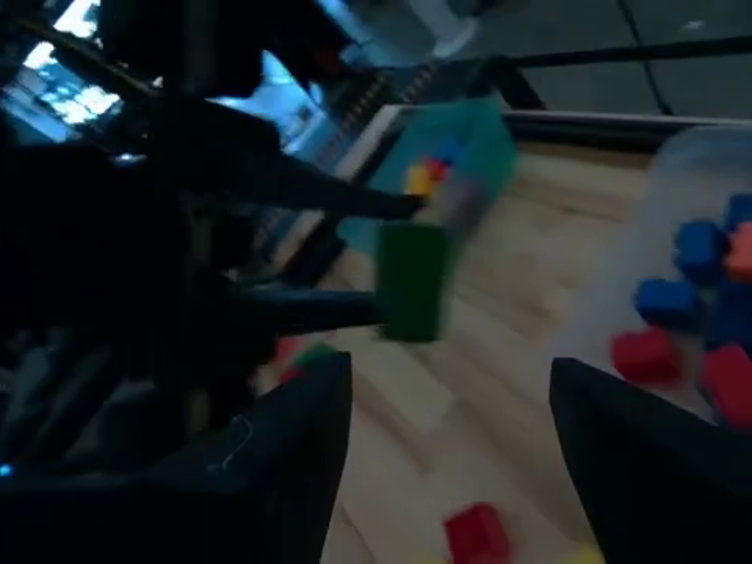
To approach the small red brick at column 643, row 351 from its side facing toward the gripper, should you come in from the left or right, in the camera's view?
Answer:
left
Swinging the camera to the right, is the blue block at column 666, row 300 lost from view later or earlier than the middle of the current shot?
Answer:
later
